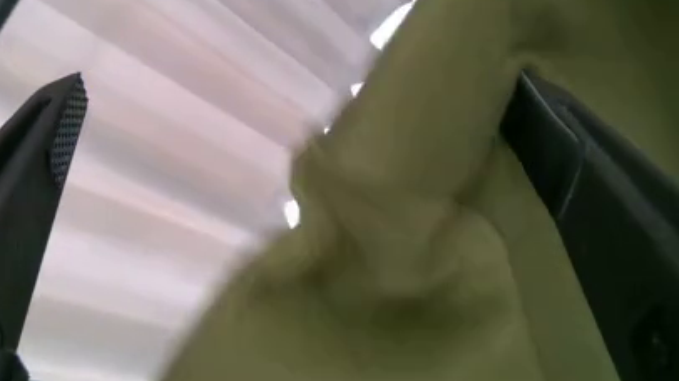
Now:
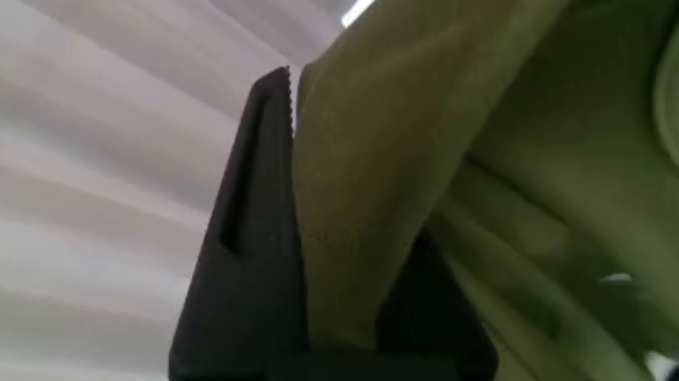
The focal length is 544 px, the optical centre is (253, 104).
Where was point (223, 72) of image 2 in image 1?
[253, 87]
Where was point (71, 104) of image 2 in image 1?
[106, 114]
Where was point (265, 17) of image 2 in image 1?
[295, 34]
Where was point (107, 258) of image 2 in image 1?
[136, 266]
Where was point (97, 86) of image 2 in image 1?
[132, 97]
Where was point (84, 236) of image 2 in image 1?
[115, 243]
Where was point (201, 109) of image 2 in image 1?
[231, 122]
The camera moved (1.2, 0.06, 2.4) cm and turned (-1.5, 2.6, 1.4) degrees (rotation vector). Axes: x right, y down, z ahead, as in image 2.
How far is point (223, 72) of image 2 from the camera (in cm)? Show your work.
In image 1: (253, 87)
Lens distortion: small
Corrected for the turn = (253, 87) rotated by (1.5, -2.6, -1.4) degrees = (228, 73)
Shift in x = 228 - 223 = 5 px, too small to triangulate
Depth by eye ≈ 131.5 cm
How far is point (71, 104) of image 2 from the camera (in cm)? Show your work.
In image 1: (106, 114)
Lens distortion: small
Corrected for the turn = (106, 114) rotated by (1.5, -2.6, -1.4) degrees = (79, 104)
Shift in x = 79 - 71 = 8 px, too small to triangulate
Depth by eye ≈ 109.9 cm
